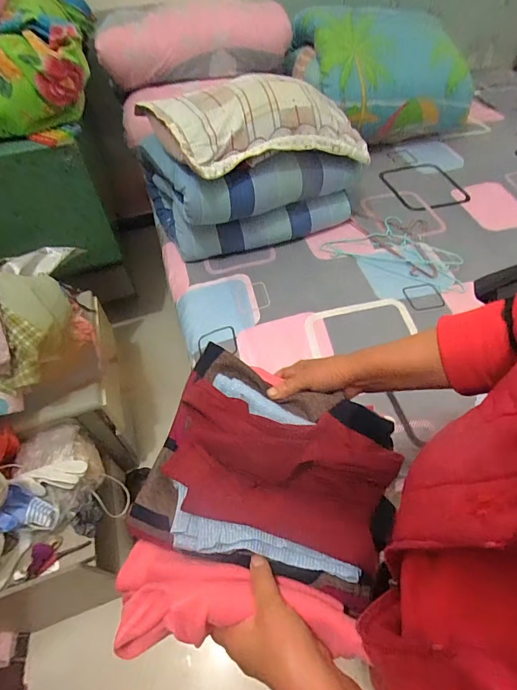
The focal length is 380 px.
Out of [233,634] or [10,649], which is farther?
[10,649]

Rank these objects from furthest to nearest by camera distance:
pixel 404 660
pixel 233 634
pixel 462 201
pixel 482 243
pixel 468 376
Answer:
1. pixel 462 201
2. pixel 482 243
3. pixel 468 376
4. pixel 233 634
5. pixel 404 660

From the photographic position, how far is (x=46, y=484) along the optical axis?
34.65 inches

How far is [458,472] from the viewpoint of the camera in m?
0.244

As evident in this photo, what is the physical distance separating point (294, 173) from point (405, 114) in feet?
2.495

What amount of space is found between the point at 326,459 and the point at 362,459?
40 millimetres

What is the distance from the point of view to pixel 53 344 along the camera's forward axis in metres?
0.911

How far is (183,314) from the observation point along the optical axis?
1100 millimetres

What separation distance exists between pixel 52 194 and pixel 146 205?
704 millimetres

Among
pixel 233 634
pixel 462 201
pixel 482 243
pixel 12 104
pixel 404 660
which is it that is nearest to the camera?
pixel 404 660

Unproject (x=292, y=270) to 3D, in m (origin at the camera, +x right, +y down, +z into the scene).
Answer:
(0.107, -0.233, 1.170)

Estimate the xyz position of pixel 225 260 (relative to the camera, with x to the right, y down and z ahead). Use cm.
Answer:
(-10.5, -27.2, 121.1)

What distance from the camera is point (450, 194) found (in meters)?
1.419

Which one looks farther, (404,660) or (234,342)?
(234,342)

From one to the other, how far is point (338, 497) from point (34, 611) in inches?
43.86

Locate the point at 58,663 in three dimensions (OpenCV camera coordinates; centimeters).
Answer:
(-54.4, 86.5, 106.8)

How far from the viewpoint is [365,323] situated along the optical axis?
1055 mm

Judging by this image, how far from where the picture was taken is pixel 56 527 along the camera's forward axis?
0.889 meters

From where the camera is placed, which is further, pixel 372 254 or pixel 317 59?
pixel 317 59

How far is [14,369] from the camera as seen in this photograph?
871mm

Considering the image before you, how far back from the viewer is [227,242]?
1182mm

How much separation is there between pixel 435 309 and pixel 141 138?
1053 millimetres

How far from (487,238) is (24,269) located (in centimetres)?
141.8
